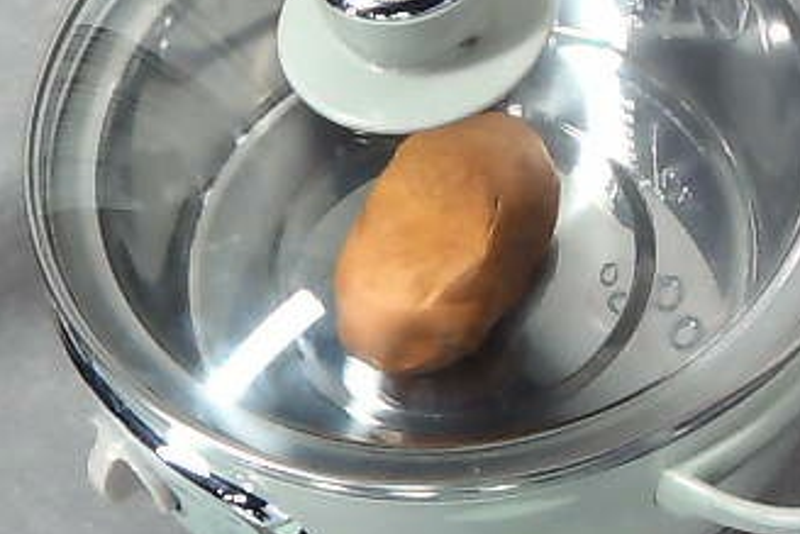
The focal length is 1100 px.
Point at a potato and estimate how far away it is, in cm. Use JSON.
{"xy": [454, 230], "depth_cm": 32.9}
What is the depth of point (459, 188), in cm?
33.3
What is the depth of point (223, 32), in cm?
39.1
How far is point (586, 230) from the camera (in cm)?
39.2
